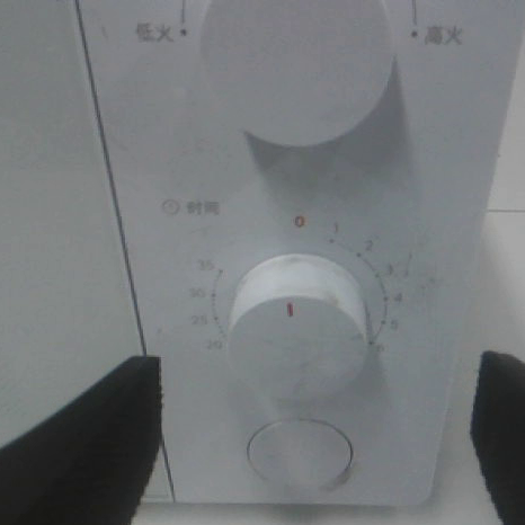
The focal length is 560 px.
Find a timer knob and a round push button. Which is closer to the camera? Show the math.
Timer knob: at (294, 338), depth ~ 14.8 cm
Round push button: at (301, 453), depth ~ 19.4 cm
Compare the depths: 14.8 < 19.4
Closer to the camera: timer knob
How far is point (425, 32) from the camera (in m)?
0.12
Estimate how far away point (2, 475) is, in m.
0.07
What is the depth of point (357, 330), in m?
0.15
